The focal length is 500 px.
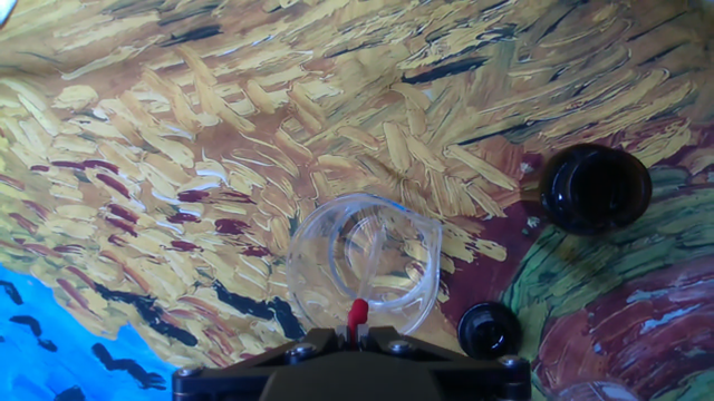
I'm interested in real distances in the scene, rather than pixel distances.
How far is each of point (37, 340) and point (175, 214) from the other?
0.160 meters

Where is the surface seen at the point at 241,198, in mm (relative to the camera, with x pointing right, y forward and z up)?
(-93, 395, -2)

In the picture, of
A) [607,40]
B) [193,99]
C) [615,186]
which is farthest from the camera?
[193,99]

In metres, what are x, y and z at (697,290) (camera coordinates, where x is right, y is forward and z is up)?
(0.236, 0.353, -0.066)

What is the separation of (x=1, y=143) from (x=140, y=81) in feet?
0.436

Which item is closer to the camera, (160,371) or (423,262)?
(423,262)

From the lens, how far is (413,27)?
378 mm

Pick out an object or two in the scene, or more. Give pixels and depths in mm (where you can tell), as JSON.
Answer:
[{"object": "dropper", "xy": [357, 315]}, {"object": "empty beaker", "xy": [365, 264]}, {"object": "bottle", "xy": [595, 188], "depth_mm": 270}]

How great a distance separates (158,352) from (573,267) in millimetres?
325

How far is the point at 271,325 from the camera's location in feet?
1.285

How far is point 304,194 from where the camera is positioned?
15.31 inches

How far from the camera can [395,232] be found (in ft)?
1.244

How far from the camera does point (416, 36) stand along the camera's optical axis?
378 millimetres

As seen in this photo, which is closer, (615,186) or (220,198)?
(615,186)

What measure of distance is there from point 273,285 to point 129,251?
12.2cm

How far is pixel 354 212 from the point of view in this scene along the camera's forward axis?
38.1cm

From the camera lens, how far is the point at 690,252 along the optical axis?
13.95 inches

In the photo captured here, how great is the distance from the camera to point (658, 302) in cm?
35.7
